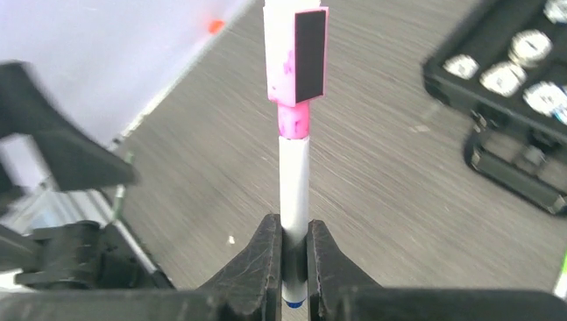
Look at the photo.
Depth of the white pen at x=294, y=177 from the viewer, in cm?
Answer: The depth is 11.5 centimeters.
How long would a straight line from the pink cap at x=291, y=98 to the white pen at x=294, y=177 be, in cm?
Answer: Looks like 2.7 centimeters.
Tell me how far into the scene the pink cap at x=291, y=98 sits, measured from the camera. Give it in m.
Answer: About 0.098 meters.
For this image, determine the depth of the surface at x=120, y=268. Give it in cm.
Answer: The camera is 51.2 centimeters from the surface at x=120, y=268.
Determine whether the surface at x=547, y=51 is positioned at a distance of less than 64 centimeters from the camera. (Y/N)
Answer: Y
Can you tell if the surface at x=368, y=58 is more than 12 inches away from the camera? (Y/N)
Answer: Y
